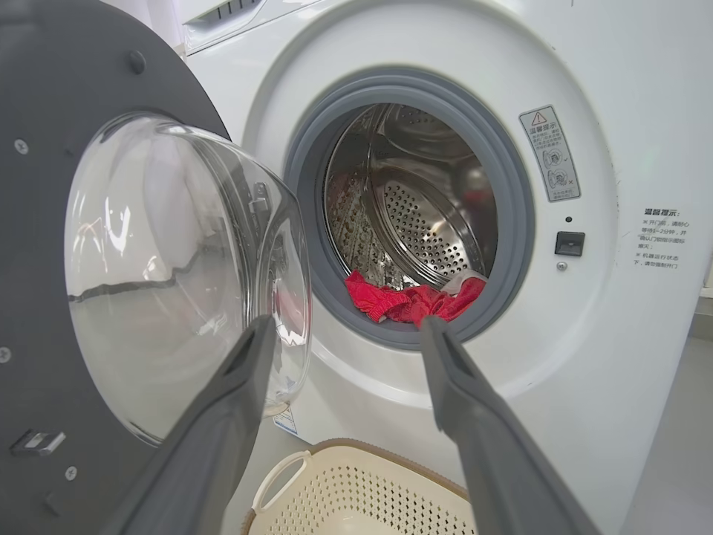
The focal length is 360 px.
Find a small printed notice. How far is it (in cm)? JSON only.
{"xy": [658, 246], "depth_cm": 27.7}
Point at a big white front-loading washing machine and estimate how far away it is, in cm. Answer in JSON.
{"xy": [496, 138], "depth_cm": 33.5}
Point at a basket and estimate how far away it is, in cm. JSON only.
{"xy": [357, 491], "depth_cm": 60.1}
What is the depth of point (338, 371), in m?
0.587
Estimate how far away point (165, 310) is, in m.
0.248
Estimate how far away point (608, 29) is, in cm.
24.7
